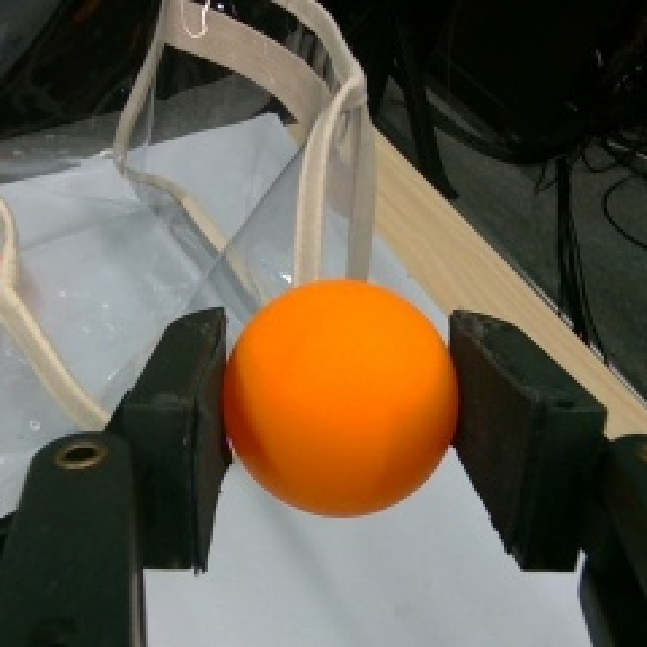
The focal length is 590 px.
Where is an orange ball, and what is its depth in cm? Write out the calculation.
Location: (341, 394)
Edges: (225, 398), (456, 398)
Span in the image = 456 - 225 = 231 px
Real span ≈ 3.5 cm
Depth = focal length · real span / span in the image = 590 · 3.5 / 231 = 8.9 cm
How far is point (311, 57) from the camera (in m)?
0.289
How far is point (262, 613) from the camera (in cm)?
28.8
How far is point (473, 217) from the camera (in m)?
1.420
